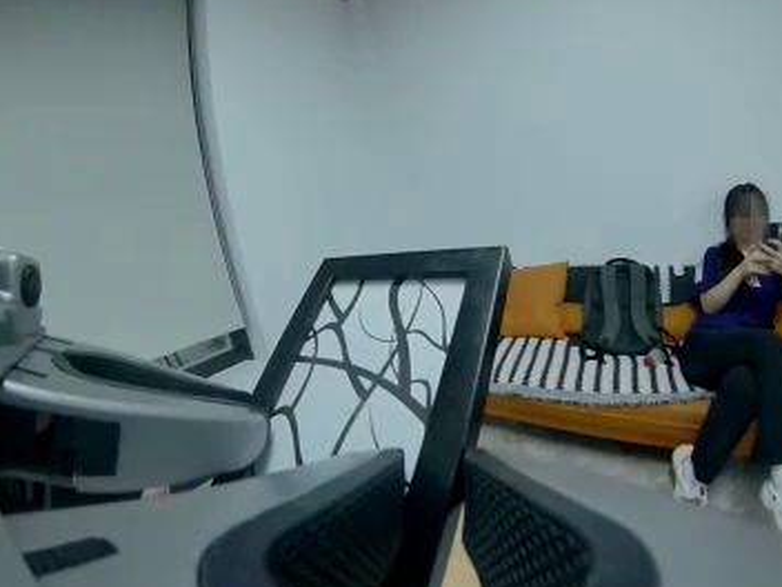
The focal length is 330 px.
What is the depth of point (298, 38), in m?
1.604
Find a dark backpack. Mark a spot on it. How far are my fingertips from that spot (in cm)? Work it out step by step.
Where the fingertips would meet: pixel (414, 448), depth ≈ 10.7 cm
Dark backpack: pixel (625, 296), depth ≈ 132.1 cm
Ahead = object depth − fingertip depth = 132.1 − 10.7 = 121.4 cm
Right of the fingertips ≈ 81.9 cm
Down from the fingertips ≈ -2.8 cm
Distance = √(ahead² + right² + down²) = √(121.4² + 81.9² + (-2.8)²) = 146.5 cm
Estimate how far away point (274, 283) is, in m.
1.626
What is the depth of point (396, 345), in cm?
13.3
